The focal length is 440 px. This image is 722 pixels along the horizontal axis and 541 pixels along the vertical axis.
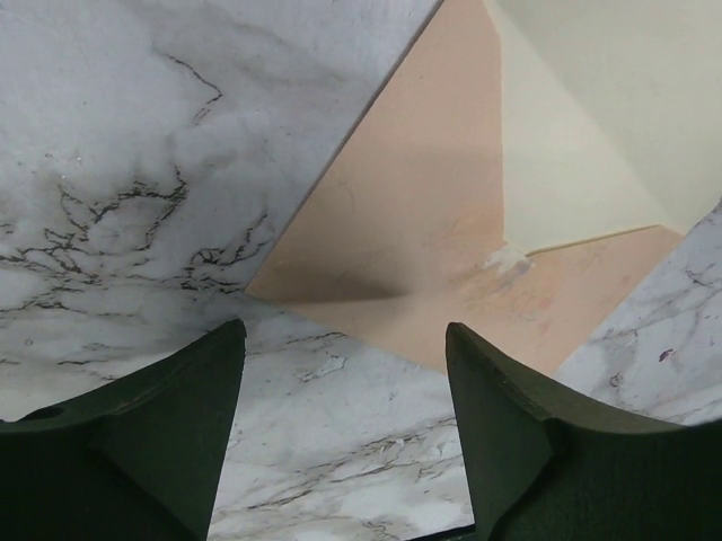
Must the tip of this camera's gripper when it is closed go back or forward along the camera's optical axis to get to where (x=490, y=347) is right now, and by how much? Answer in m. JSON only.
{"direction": "back", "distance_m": 0.032}

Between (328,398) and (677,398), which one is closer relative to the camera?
(328,398)

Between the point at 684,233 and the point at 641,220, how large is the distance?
0.032m

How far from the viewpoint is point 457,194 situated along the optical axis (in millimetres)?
152

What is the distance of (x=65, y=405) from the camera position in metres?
0.080

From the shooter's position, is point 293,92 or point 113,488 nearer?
point 113,488

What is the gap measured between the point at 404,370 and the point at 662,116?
0.139 meters

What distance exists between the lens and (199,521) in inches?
4.21

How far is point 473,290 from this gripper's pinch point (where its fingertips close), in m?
0.059

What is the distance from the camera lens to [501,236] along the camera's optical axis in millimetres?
167

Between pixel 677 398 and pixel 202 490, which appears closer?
pixel 202 490

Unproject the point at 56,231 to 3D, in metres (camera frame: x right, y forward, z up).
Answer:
(-0.083, 0.118, 0.012)

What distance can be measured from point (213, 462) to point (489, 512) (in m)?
0.071

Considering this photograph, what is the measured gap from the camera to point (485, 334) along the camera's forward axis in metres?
0.195

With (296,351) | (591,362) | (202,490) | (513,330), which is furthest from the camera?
(591,362)

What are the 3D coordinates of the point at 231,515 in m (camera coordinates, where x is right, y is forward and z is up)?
(-0.063, 0.208, -0.114)

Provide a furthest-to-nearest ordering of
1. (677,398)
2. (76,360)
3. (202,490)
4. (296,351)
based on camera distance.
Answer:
(677,398), (296,351), (76,360), (202,490)

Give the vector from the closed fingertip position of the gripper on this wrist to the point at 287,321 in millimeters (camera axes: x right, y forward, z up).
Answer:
(-21, 8, 3)

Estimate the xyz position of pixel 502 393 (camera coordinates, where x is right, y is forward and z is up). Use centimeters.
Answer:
(2.7, 8.8, -2.3)

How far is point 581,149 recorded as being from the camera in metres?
0.158

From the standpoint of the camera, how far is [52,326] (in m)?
0.131

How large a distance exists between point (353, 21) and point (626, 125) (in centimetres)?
10.8

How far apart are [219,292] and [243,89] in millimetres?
63

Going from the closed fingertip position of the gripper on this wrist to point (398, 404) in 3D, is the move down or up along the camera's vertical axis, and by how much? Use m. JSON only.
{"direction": "down", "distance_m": 0.040}

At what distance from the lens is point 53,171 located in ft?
0.362

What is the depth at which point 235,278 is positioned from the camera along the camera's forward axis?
0.467 feet

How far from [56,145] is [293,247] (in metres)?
0.068
